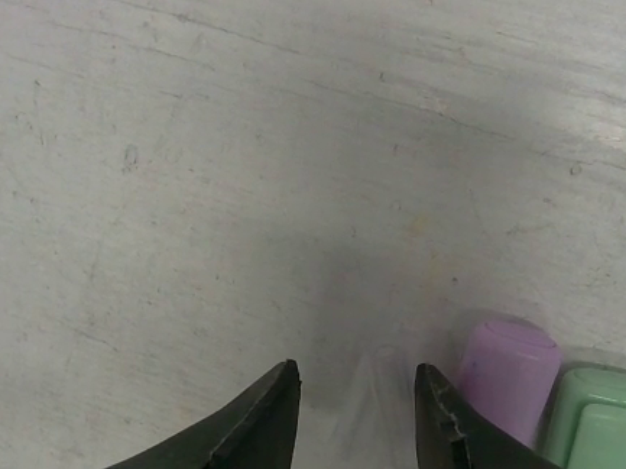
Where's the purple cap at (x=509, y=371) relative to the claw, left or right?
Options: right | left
right
